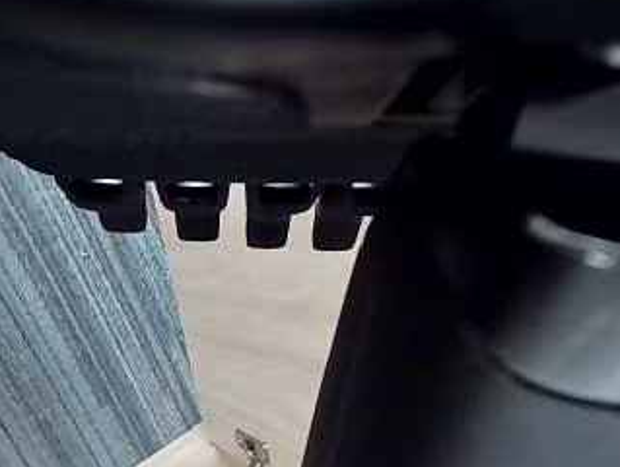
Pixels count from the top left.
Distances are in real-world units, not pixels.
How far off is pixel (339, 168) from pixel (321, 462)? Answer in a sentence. The Euclidean distance from pixel (321, 462) to pixel (339, 168) measures 0.035 m.
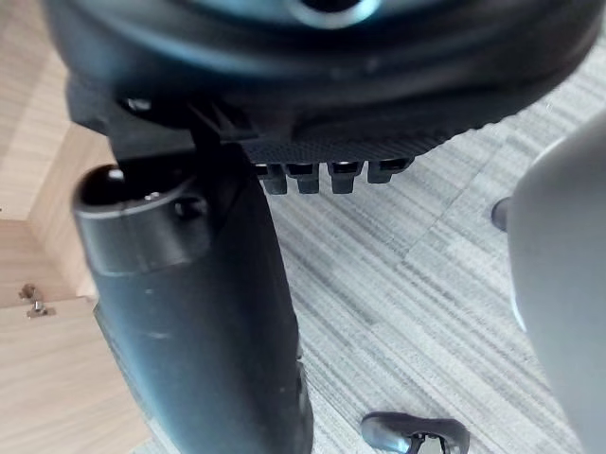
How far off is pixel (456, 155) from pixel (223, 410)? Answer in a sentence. The Euclidean distance from pixel (223, 410) to pixel (456, 155) measures 0.595 m.
